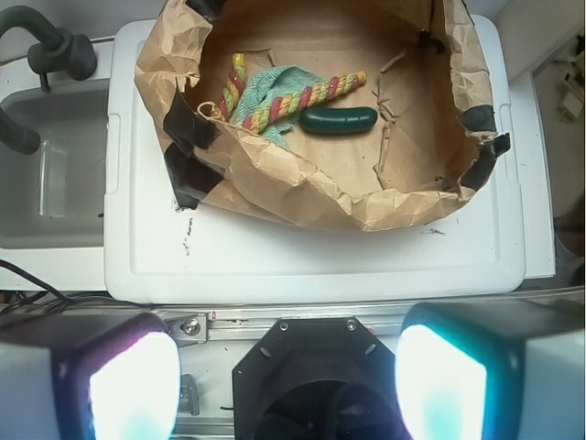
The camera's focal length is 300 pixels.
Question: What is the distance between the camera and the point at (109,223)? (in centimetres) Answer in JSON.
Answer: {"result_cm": 31.2}

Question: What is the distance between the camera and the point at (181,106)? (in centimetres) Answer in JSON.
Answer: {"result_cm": 19.5}

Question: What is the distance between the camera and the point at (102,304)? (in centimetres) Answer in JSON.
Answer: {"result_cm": 32.3}

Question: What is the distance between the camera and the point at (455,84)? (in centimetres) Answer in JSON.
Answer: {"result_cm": 20.2}

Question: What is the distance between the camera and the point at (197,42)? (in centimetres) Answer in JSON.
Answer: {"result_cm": 21.5}

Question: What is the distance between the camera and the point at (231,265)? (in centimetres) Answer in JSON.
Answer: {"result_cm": 30.3}

